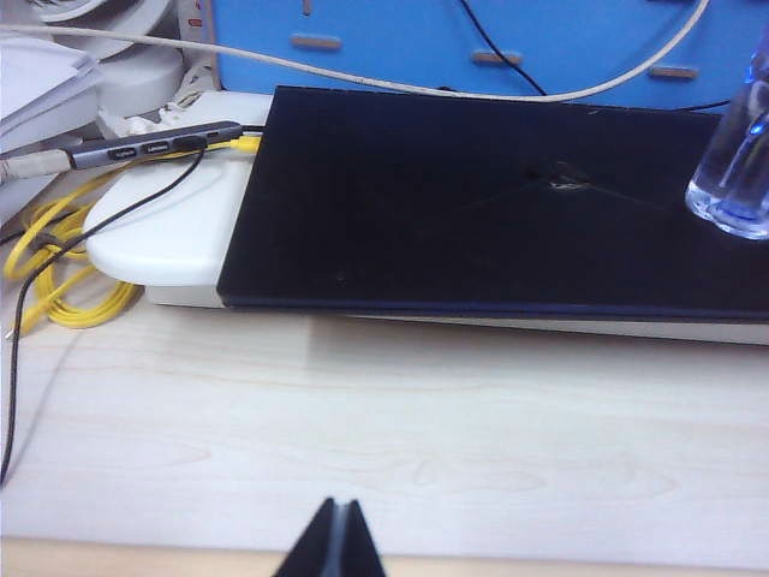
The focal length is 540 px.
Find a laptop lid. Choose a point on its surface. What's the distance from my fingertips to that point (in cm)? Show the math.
Where the fingertips would meet: pixel (341, 508), depth: about 9.5 cm
Laptop lid: pixel (480, 206), depth: about 29.4 cm
Forward = object depth - fingertip depth = 29.4 - 9.5 = 19.9 cm
Right of the fingertips: about 5.5 cm
Down from the fingertips: about -8.3 cm
Straight-line distance = sqrt(forward^2 + right^2 + down^2) = sqrt(19.9^2 + 5.5^2 + (-8.3)^2) = 22.3 cm
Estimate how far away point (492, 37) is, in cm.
45.2
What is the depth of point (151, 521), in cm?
22.3
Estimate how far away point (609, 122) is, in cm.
40.5
